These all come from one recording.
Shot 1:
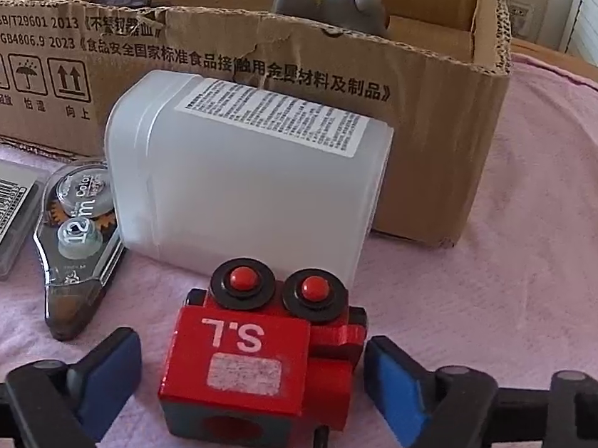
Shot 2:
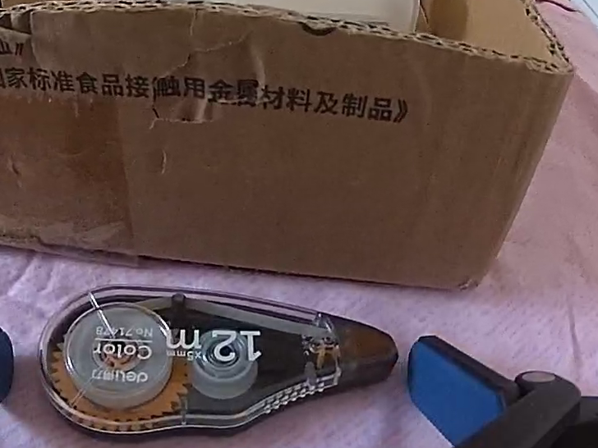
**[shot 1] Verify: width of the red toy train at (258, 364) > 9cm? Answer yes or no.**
No

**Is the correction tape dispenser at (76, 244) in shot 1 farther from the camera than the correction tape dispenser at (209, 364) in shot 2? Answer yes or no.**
Yes

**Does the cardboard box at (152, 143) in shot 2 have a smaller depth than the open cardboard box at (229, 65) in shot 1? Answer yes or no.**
Yes

